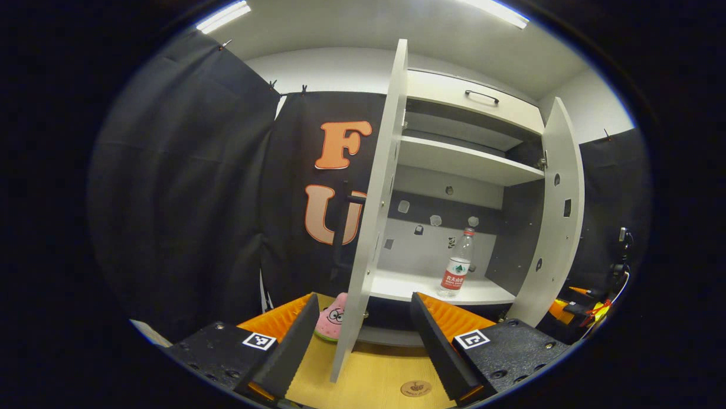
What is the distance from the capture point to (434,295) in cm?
44.6

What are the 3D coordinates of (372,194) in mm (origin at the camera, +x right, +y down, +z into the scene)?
(10, -12, 201)

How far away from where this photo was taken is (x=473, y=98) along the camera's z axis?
431 mm

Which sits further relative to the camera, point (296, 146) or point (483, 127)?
point (296, 146)

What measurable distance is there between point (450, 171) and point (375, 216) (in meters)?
0.579

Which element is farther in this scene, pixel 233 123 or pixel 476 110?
pixel 233 123

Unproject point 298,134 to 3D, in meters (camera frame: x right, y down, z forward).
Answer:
(-0.388, -0.479, 1.025)

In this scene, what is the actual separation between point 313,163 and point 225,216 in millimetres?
557

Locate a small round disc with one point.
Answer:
(415, 388)

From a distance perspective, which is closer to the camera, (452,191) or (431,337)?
(431,337)

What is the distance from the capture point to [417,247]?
69.1 cm

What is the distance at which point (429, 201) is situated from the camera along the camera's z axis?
2.290ft

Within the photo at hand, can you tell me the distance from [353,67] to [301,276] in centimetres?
162.7

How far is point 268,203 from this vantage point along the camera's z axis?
93.8 cm

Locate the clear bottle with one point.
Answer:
(455,270)

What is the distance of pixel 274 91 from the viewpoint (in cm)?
94.0

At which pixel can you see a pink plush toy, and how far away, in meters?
[332,323], 0.504 meters

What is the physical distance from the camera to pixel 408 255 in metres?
0.694

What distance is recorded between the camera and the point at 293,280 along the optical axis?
3.184ft

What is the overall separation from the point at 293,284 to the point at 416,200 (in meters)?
0.873
